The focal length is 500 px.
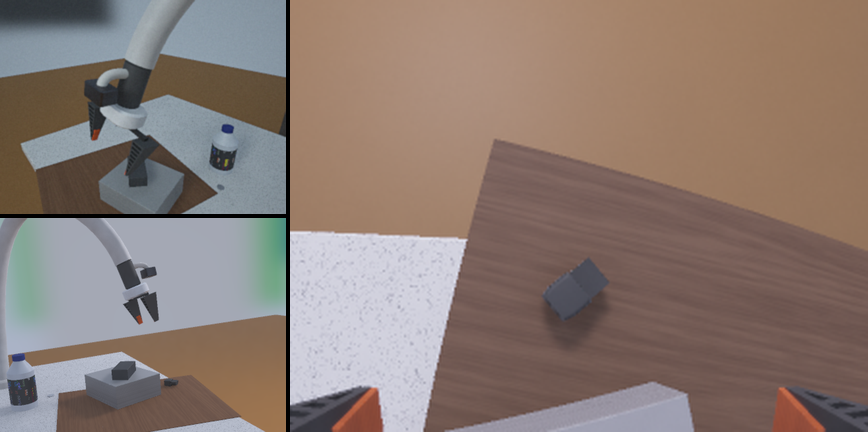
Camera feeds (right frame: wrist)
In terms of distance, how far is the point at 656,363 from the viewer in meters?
0.288

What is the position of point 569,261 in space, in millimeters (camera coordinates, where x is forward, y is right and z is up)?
(292, -6, -27)

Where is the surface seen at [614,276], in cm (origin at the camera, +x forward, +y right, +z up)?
(29.4, 2.1, -3.6)

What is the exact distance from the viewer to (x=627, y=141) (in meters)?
1.126

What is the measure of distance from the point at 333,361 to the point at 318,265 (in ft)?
0.189

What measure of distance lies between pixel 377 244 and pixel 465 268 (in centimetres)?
5.4

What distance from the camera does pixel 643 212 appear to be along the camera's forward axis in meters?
0.306

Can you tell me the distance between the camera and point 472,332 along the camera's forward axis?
27.3cm

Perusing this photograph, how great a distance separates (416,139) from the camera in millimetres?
1042

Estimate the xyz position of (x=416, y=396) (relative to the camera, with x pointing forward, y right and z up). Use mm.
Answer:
(261, -93, -102)

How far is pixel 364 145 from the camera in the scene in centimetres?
101.9

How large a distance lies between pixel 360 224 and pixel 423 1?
570 mm

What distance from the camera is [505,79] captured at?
1107 mm

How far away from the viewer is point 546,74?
112.7cm

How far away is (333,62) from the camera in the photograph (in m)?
1.046

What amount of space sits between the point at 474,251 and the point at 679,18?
1138 millimetres

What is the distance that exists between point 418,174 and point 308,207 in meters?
0.255
